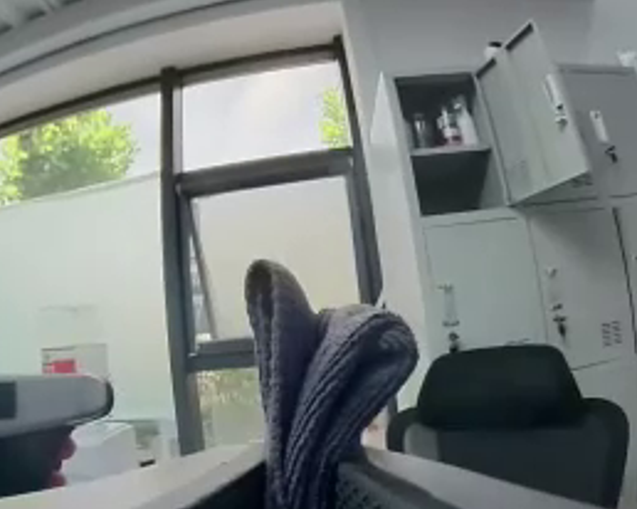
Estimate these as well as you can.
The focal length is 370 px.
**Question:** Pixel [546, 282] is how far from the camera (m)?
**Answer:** Approximately 0.926 metres.

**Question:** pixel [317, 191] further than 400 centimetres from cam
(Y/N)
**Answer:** N

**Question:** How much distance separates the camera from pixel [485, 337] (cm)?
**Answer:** Looks like 90.8 centimetres.

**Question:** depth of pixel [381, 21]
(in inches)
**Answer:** Roughly 63.5 inches.

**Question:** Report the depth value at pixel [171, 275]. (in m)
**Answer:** That's 1.661 metres.

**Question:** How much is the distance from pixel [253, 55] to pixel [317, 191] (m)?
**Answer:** Around 0.868 metres.

